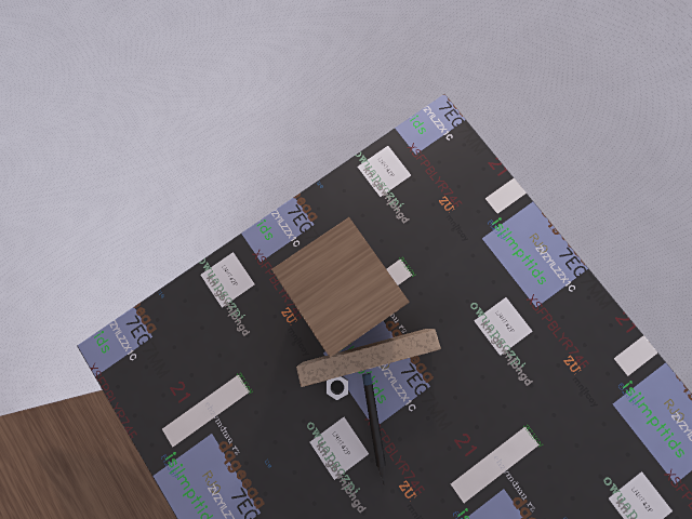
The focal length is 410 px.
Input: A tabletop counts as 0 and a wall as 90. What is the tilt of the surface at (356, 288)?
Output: about 0 deg
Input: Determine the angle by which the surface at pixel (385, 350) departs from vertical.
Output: about 90 deg
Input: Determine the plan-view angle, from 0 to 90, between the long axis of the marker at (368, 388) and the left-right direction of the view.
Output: about 81 deg
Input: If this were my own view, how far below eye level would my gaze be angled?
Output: about 81 deg
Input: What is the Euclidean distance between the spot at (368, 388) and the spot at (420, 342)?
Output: about 93 mm
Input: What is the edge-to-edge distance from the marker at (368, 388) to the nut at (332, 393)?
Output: about 18 mm
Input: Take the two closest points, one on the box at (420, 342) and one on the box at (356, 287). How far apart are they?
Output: about 7 mm
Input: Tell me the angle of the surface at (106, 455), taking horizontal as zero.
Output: about 90 deg
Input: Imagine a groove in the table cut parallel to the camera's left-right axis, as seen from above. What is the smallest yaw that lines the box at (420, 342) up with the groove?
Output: about 15 deg
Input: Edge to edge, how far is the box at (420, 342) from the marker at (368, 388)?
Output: about 10 mm
